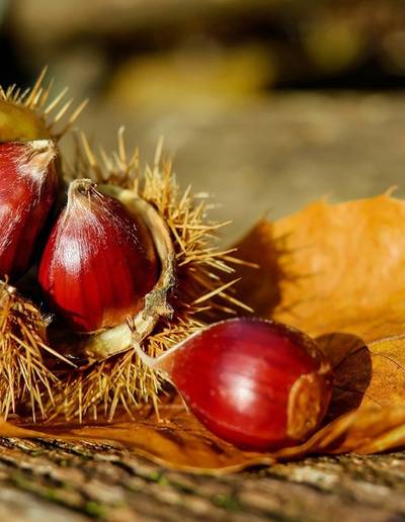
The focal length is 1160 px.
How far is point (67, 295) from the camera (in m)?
0.222
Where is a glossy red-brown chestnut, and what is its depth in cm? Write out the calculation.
Location: (250, 382)
Edges: (137, 348), (327, 405)
Size in pixels = sqrt((327 - 137)**2 + (405 - 348)**2) = 198 px
True size ~ 3.5 cm
Depth = focal length * true size / size in pixels = 1160 * 3.5 / 198 = 20.5 cm
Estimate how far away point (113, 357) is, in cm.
23.0
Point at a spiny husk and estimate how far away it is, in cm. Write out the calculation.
Location: (184, 297)
Edges: (128, 411), (160, 144)
Size in pixels = sqrt((160 - 128)**2 + (411 - 144)**2) = 269 px
True size ~ 5.6 cm
Depth = focal length * true size / size in pixels = 1160 * 5.6 / 269 = 24.1 cm
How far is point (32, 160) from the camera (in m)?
0.223
